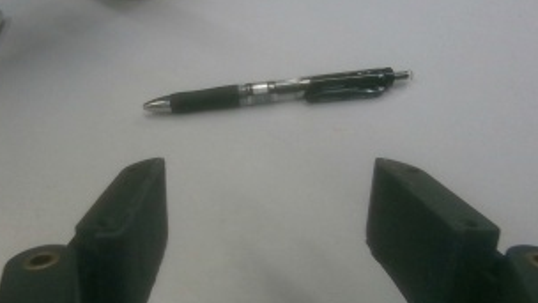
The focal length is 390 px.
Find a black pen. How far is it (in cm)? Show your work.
Pixel: (276, 89)
Opposite edges: (144, 108), (409, 79)
Size in the image = sqrt((409 - 144)**2 + (108 - 79)**2) = 267 px
True size ~ 15.3 cm
Depth = focal length * true size / size in the image = 390 * 15.3 / 267 = 22.3 cm
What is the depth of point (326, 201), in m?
0.172
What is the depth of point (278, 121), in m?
0.208
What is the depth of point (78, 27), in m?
0.299
